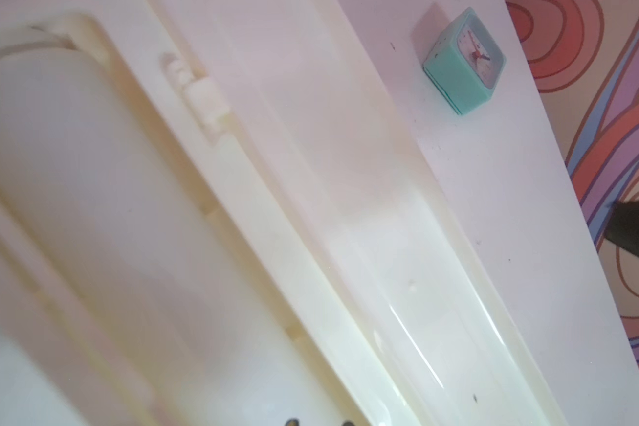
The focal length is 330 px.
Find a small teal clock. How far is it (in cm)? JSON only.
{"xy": [465, 62], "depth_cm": 27.4}
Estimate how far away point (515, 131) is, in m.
0.347
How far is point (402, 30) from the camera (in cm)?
28.3
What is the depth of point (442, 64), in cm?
28.1
